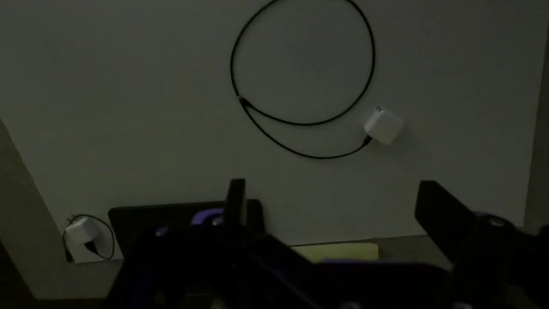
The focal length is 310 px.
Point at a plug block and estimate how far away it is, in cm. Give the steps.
Location: (385, 125)
Endpoints: (369, 117), (398, 135)
Size in the image = sqrt((398 - 369)^2 + (135 - 117)^2) = 34 px
Actual size: about 5.2 cm
Distance = focal length * actual size / size in the image = 310 * 5.2 / 34 = 47.4 cm
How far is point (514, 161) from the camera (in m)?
0.51
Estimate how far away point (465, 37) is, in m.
0.45
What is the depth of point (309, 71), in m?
0.49
